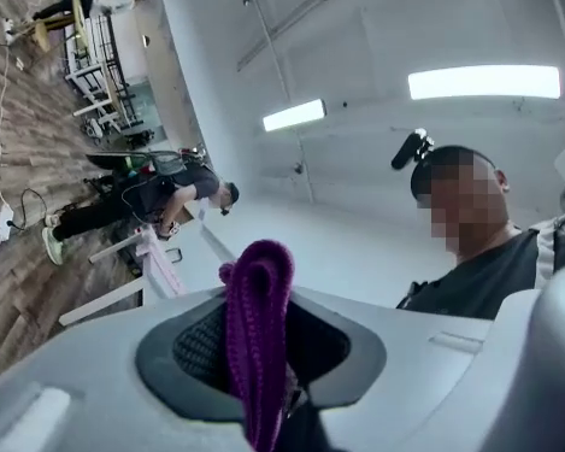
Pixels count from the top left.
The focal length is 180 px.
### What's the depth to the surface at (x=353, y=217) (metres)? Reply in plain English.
The distance between the lens and the surface at (x=353, y=217) is 2.551 metres.

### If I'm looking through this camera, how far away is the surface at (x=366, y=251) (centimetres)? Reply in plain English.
Looking through the camera, the surface at (x=366, y=251) is about 196.0 centimetres away.

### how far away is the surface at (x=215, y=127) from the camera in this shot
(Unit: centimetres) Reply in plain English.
The distance from the camera to the surface at (x=215, y=127) is 318.0 centimetres.

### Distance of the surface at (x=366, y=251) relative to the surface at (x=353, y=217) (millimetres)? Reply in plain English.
The vector from the surface at (x=353, y=217) to the surface at (x=366, y=251) has a length of 713 millimetres.

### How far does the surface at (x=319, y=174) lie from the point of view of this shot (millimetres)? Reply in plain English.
In this image, the depth of the surface at (x=319, y=174) is roughly 2802 millimetres.

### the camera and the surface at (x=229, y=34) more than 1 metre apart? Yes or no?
yes

